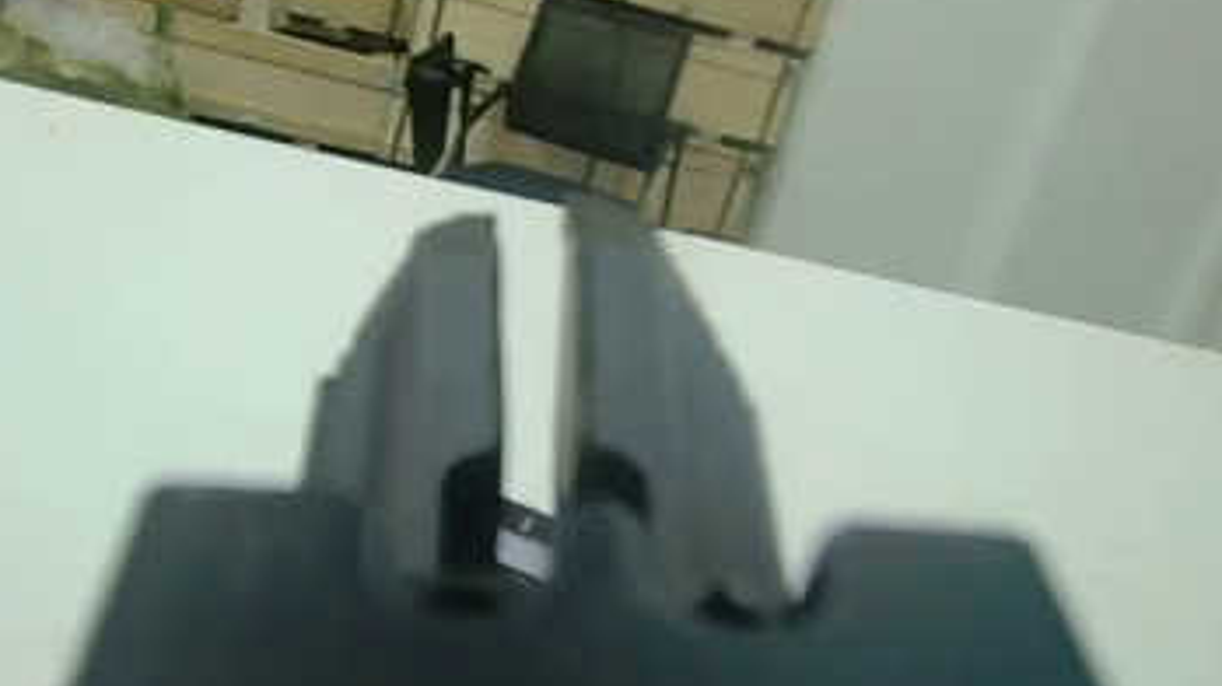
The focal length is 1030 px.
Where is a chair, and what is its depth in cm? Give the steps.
Location: (589, 99)
Edge pixels: (410, 72), (669, 116)
Span in pixels = √((669 - 410)² + (116 - 72)²) = 263 px
Actual span ≈ 76.7 cm
Depth = focal length × actual span / span in pixels = 1030 × 76.7 / 263 = 300.4 cm
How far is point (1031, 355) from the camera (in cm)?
65.1
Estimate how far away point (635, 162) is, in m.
3.077
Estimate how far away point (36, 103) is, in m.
0.660
